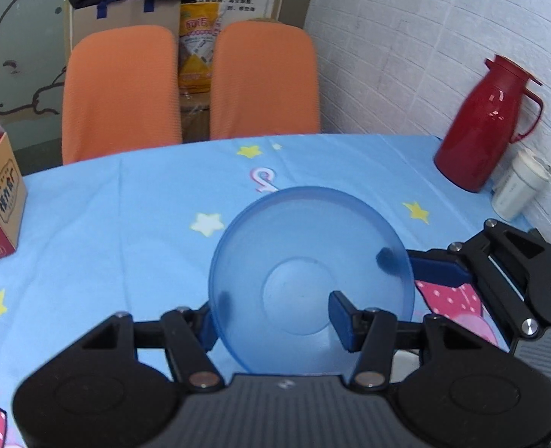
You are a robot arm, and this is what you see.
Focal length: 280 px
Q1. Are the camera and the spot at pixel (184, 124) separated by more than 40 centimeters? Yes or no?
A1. yes

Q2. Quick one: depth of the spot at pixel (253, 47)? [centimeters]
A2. 74.0 centimeters

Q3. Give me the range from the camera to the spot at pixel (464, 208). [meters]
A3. 0.442 meters

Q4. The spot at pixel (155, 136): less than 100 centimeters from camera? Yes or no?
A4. yes

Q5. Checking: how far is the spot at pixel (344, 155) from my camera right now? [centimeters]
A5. 47.7 centimeters

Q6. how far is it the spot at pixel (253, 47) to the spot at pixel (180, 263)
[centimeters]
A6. 74.0 centimeters

